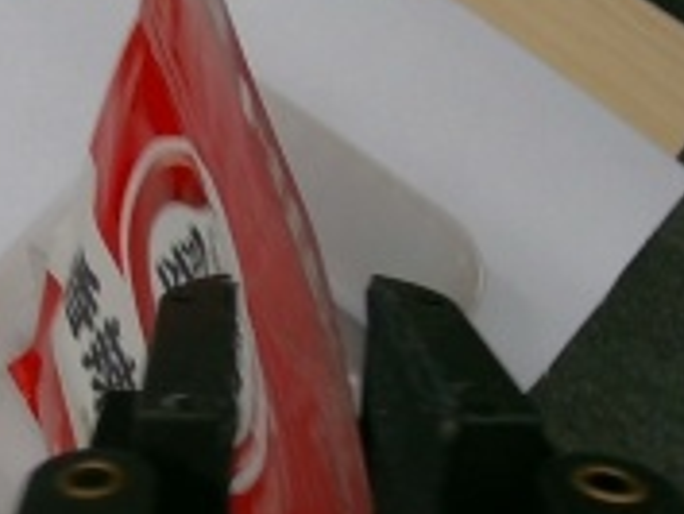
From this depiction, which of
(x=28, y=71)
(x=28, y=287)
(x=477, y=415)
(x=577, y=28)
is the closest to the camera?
(x=477, y=415)

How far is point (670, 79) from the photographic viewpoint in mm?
478

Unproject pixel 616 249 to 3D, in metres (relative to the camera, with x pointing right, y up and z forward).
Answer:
(0.122, 0.003, 0.405)

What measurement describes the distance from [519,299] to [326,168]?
124 millimetres

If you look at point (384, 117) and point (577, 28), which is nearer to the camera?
point (384, 117)

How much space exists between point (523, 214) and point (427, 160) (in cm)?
5.0

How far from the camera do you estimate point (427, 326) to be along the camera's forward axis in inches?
3.69

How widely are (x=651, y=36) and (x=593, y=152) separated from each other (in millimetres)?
105

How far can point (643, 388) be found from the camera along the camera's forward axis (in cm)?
116.0

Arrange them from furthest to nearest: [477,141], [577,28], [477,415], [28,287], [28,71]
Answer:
[577,28], [477,141], [28,71], [28,287], [477,415]

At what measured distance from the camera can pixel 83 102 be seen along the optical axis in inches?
14.93

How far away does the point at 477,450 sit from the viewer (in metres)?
0.075

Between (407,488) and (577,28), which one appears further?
(577,28)

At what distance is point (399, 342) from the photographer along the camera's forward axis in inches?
3.63

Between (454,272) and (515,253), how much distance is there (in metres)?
0.103

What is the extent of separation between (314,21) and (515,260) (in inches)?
5.99

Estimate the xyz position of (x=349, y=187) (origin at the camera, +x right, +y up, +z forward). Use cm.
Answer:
(0.2, 2.5, 30.8)

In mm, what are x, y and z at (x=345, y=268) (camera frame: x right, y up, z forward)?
(0, -5, 357)

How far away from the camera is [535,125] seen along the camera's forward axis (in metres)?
0.423

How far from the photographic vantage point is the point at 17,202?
13.96 inches

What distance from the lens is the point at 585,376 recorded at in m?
1.151

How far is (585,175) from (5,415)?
284mm

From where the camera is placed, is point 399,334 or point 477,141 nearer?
point 399,334
